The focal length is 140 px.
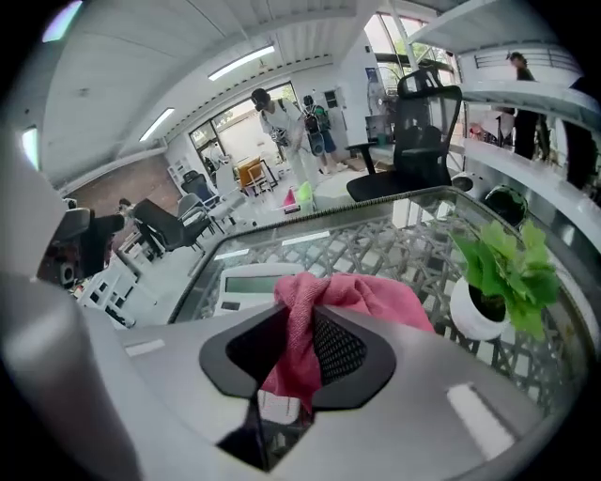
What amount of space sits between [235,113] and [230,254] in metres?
4.724

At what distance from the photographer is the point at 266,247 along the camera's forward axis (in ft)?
0.952

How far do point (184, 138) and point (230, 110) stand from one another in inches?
67.94

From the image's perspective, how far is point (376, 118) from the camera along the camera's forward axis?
9.113 feet

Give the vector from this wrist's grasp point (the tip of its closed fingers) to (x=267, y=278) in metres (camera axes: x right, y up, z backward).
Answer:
(-0.033, 0.000, -0.057)

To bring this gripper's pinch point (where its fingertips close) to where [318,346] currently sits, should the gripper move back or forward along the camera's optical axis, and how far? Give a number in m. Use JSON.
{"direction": "back", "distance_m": 0.022}

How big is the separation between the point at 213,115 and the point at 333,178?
4147mm

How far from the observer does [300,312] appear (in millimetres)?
93

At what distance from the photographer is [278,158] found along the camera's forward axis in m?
3.834

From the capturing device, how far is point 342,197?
4.143ft

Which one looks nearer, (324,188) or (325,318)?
(325,318)

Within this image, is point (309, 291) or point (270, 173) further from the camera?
point (270, 173)

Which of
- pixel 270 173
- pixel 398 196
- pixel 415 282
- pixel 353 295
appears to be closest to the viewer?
pixel 353 295

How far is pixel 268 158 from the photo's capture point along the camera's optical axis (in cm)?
368.5

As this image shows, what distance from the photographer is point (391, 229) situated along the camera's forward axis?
22.1 centimetres

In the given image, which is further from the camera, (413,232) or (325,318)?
(413,232)

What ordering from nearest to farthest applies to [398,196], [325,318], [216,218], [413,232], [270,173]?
[325,318] < [413,232] < [398,196] < [216,218] < [270,173]

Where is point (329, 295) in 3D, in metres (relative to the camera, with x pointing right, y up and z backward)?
(0.022, -0.046, -0.102)

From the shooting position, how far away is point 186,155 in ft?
11.088

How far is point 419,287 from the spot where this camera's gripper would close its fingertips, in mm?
154

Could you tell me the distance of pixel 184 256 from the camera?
1.943m

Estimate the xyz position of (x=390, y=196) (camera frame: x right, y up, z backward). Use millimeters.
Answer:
(199, 84, -276)

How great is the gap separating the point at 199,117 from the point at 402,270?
539.4 cm

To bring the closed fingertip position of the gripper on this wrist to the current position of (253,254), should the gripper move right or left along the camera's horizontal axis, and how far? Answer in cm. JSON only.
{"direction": "left", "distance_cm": 9.2}

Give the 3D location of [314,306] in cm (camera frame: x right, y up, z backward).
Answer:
(1.0, -5.2, -9.5)

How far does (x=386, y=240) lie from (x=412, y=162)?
92.9 cm

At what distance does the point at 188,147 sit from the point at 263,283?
5428mm
